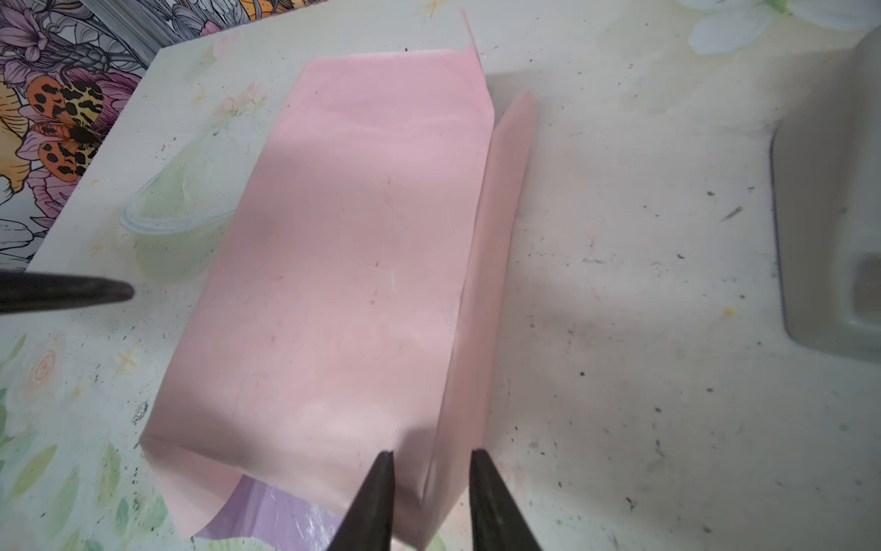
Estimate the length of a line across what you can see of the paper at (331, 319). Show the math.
True size: about 20.2 cm
Endpoints: (302, 498), (375, 54)
Apparent size = sqrt((375 - 302)^2 + (498 - 54)^2) = 450 px
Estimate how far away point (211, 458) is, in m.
0.120
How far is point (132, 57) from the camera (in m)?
0.543
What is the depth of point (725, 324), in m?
0.146
